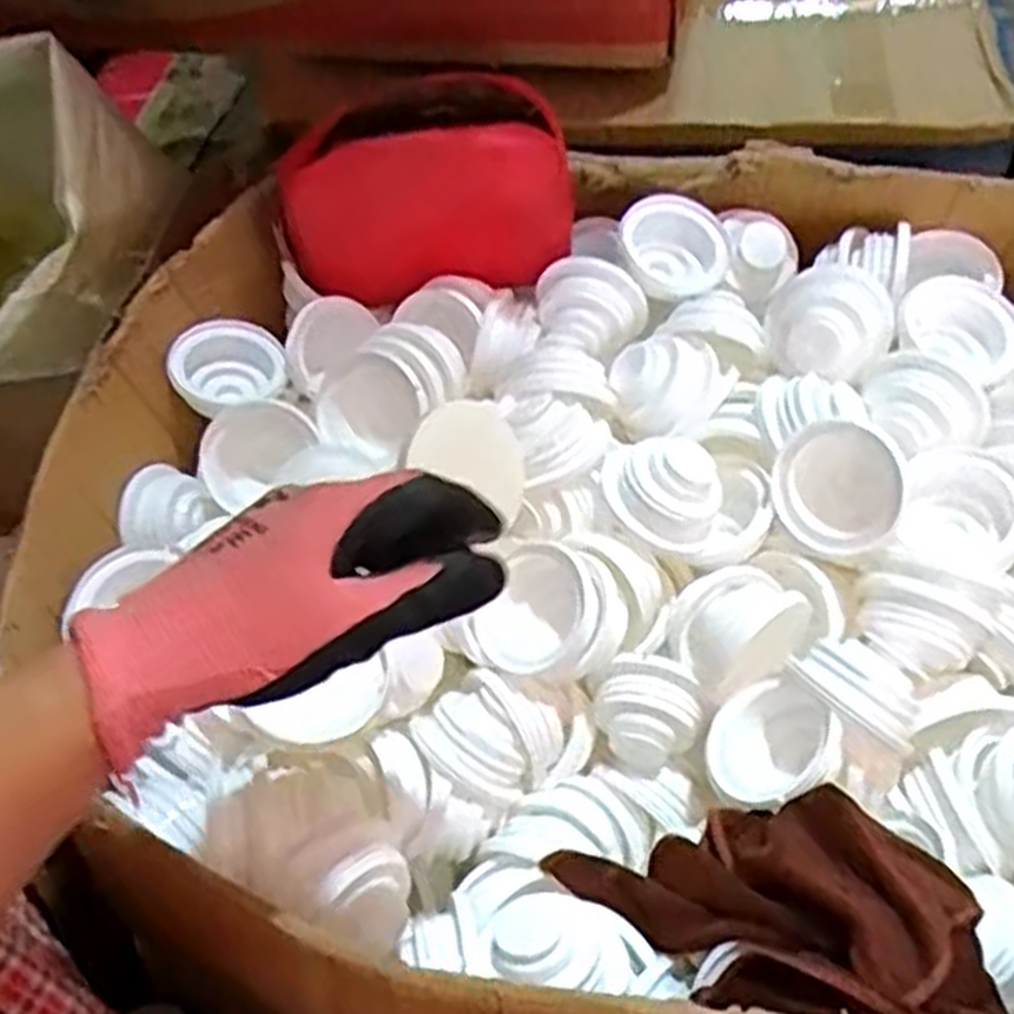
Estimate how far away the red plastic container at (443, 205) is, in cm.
67.8
